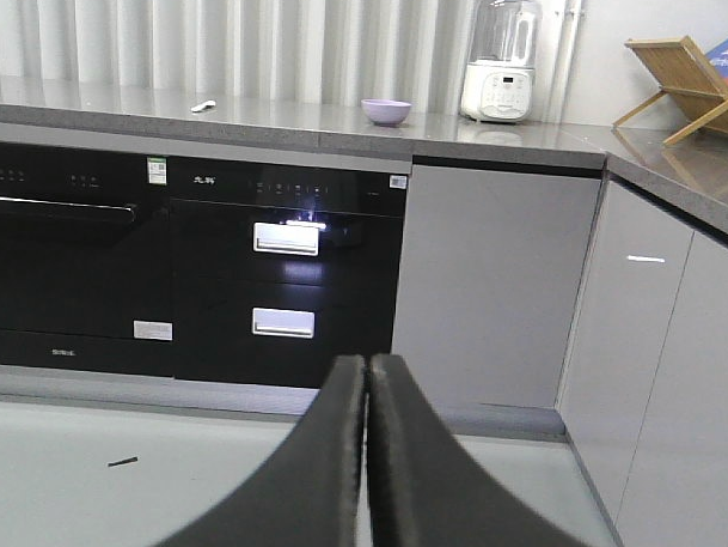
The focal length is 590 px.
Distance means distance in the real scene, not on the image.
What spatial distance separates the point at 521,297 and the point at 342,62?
989mm

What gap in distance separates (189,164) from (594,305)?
103.6 cm

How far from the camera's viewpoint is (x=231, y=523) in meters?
0.065

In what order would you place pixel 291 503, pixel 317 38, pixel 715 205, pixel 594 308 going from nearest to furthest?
pixel 291 503, pixel 715 205, pixel 594 308, pixel 317 38

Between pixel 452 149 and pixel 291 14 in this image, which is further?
pixel 291 14

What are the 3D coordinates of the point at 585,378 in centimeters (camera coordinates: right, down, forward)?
(54.0, 25.7, 147.2)

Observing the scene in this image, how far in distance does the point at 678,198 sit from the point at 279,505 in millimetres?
1166

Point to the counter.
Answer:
(95, 101)

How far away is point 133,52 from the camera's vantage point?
6.485 ft

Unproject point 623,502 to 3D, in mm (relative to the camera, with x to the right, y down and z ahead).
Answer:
(523, 461, 1228)

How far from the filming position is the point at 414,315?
1.578m

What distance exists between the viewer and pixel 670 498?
1.049 meters

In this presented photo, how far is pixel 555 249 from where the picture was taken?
1.491m

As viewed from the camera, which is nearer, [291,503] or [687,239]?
[291,503]

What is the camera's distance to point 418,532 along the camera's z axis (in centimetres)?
6.4

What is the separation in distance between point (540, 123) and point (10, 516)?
174.0 cm

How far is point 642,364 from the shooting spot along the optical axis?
3.860ft

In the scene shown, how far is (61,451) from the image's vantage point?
5.034 ft
